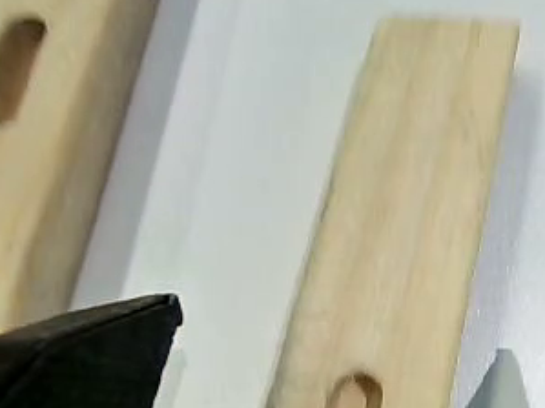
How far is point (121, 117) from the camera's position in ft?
0.578

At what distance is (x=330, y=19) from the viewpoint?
17.8 cm

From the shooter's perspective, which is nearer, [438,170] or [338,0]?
[438,170]

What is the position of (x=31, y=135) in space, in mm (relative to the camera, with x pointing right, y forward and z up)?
(-57, 156, 16)

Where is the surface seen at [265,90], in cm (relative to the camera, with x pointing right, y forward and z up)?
(-0.1, 17.1, 3.3)

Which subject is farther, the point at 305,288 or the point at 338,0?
the point at 338,0

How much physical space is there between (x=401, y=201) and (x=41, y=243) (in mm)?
86

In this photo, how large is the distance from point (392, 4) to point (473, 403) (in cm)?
12.2

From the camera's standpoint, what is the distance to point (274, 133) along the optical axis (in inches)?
6.50

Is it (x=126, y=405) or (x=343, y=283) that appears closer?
(x=126, y=405)

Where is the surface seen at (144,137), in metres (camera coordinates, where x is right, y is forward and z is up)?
(-0.035, 0.175, 0.018)

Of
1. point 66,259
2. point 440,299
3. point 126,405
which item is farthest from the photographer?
point 66,259

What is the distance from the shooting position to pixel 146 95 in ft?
0.593

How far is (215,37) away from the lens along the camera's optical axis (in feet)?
0.605

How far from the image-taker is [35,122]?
0.518 feet

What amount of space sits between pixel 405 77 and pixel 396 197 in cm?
3.4

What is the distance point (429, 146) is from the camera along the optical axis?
0.132 metres

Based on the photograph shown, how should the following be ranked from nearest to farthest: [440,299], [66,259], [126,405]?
[126,405] < [440,299] < [66,259]

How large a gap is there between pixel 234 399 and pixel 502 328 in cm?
7.0

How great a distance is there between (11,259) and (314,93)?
0.088 meters

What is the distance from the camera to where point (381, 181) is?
0.429 feet

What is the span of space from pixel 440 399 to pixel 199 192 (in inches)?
3.57

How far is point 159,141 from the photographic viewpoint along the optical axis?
0.174m
